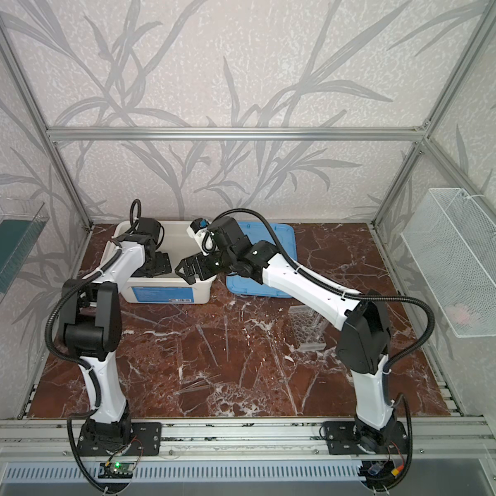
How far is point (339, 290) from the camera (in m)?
0.528
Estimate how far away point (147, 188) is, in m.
1.160
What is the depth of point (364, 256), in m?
1.141
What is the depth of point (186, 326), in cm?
95.0
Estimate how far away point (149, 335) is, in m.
0.932
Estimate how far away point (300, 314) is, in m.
0.964
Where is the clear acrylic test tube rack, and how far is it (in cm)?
(302, 318), 94.0 cm
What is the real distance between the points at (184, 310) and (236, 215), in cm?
47.2
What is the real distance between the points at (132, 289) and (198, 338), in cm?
25.2
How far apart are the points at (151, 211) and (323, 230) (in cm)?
70.1
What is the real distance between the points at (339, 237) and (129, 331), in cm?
84.7
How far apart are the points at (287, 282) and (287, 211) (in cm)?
72.5
